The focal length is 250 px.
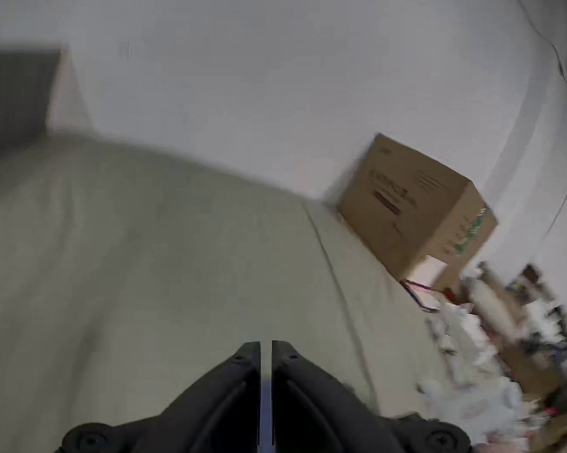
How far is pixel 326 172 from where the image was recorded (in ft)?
4.073

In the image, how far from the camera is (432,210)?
867mm

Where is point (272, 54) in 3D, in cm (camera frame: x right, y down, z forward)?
(-3.1, -71.4, 86.3)

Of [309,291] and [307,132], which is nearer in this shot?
[309,291]

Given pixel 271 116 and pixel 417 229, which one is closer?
pixel 417 229

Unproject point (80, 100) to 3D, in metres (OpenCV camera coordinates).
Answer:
(-0.806, -0.534, 0.679)

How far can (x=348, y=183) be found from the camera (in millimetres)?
1324

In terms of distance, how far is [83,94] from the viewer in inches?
26.47

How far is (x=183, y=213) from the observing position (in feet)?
1.898

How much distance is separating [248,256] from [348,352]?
0.992 feet

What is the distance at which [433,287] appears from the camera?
41.81 inches

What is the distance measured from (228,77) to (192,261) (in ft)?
2.604

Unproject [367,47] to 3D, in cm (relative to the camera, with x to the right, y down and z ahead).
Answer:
(41.1, -85.8, 93.4)

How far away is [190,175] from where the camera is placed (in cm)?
81.3

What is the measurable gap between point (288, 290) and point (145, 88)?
0.921 m

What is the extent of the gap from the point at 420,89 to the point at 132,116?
1.450 metres

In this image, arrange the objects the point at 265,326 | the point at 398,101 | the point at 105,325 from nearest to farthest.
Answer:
the point at 105,325 < the point at 265,326 < the point at 398,101

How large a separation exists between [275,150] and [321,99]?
32.4cm

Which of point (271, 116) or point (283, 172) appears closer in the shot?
point (271, 116)

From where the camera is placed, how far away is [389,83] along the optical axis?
106.3 cm

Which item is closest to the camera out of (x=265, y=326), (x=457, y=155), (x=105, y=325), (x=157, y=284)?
(x=105, y=325)

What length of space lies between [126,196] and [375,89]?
118.1 centimetres

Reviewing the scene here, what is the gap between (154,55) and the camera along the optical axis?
0.716 meters
